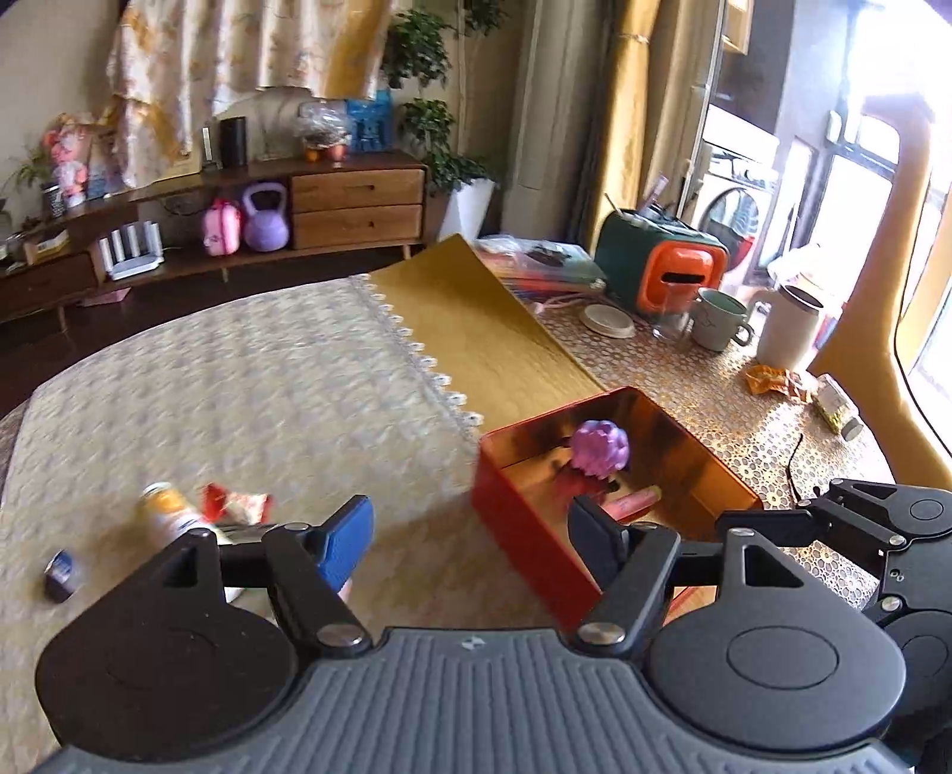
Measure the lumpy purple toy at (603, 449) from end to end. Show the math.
True size ≈ 5.1 cm
Edges: (570, 449), (629, 449)
Apparent size = 629 − 570 = 59 px
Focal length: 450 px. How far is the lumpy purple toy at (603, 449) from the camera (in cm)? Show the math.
Depth = focal length × true size / apparent size = 450 × 5.1 / 59 = 38.9 cm
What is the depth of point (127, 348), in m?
0.467
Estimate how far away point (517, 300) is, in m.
0.605
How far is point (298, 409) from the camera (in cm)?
42.5
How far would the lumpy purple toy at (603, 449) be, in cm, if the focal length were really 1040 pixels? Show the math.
Depth = focal length × true size / apparent size = 1040 × 5.1 / 59 = 89.9 cm
